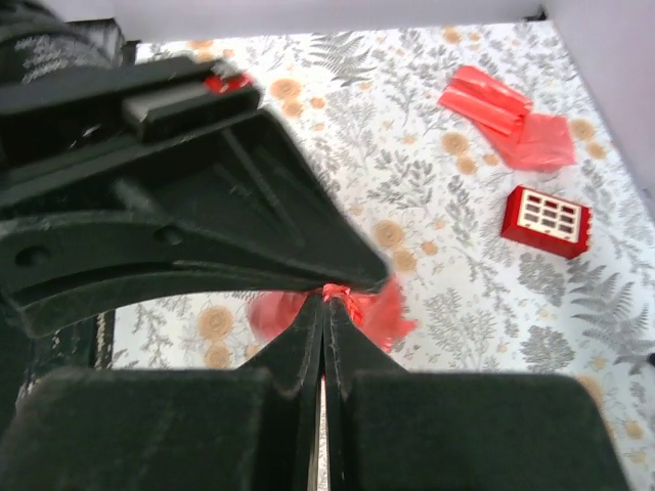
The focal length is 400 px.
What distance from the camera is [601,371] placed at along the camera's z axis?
0.46 m

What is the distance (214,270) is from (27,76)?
81 mm

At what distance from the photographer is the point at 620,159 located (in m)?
0.58

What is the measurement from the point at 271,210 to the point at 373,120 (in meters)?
0.49

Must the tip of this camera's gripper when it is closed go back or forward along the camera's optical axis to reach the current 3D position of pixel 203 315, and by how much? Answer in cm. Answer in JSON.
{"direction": "forward", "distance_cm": 31.6}

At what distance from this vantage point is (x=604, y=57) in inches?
23.77

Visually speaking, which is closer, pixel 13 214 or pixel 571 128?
pixel 13 214

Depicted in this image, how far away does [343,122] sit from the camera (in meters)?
0.59

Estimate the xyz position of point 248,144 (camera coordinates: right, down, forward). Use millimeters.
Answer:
(-30, -40, 151)

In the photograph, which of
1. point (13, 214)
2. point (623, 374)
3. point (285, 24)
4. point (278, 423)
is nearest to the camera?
point (278, 423)

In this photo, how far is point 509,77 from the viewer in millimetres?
638

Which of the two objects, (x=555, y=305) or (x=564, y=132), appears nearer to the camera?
(x=555, y=305)

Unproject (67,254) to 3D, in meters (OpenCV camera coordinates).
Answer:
(-0.068, 0.001, 0.104)

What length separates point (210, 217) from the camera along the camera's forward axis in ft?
0.43

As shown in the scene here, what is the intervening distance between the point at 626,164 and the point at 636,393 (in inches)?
12.82

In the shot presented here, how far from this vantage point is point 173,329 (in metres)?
0.46

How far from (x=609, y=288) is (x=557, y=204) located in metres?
0.12

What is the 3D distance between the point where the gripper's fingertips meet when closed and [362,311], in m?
0.01

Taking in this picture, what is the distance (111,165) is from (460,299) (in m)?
0.44

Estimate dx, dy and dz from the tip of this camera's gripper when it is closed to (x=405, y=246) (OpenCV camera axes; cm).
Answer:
(10.0, -2.4, 36.2)

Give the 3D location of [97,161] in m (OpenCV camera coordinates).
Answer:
(-0.063, -0.024, 0.109)

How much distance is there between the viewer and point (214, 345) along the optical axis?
45.3 centimetres

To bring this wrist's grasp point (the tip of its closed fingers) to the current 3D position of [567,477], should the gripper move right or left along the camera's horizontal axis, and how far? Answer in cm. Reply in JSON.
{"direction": "right", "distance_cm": 1.9}

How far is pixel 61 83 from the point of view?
0.11 metres

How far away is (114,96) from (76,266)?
50 millimetres

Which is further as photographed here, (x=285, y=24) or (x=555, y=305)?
(x=285, y=24)

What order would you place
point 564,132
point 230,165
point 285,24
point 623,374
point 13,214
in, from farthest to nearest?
point 285,24
point 564,132
point 623,374
point 230,165
point 13,214
